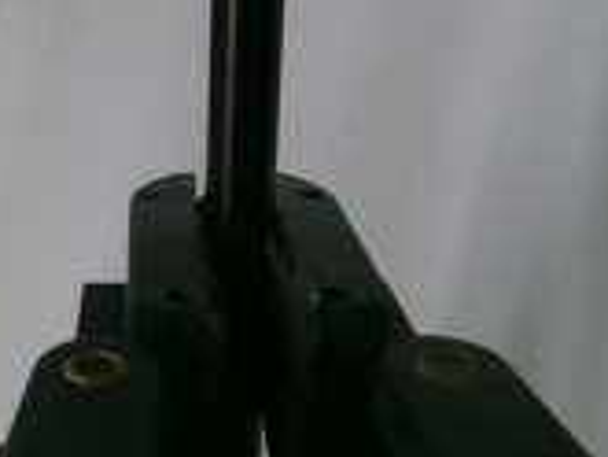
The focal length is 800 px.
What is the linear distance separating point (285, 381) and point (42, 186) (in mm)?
155

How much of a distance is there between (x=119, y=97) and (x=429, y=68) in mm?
84

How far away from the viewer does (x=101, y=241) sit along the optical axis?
0.20 m

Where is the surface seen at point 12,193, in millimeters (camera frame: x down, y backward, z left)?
(-10, -222, 85)

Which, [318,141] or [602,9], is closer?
[602,9]

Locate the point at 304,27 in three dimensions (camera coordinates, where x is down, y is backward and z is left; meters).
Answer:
(-0.047, -0.189, 0.001)

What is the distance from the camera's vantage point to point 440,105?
0.17 m

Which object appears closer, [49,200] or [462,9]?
[462,9]

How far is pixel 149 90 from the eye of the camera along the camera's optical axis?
207mm

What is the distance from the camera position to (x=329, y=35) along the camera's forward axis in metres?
0.18

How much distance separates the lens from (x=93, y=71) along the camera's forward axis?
0.22 metres

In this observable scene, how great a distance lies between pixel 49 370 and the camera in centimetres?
6.8

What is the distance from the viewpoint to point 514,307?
15.5 cm

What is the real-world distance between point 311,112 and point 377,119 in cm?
1.6

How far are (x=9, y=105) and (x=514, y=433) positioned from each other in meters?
0.20

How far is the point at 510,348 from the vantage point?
0.15 meters

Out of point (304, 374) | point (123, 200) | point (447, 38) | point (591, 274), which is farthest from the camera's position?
point (123, 200)

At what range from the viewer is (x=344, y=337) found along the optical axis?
7.8 cm

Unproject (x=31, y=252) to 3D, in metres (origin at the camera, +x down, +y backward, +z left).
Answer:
(0.007, -0.214, 0.076)

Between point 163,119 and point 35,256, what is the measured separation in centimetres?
5.3

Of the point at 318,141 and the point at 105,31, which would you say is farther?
the point at 105,31

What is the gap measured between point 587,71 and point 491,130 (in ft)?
0.06

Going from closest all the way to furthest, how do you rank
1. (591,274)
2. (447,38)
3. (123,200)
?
(591,274) → (447,38) → (123,200)
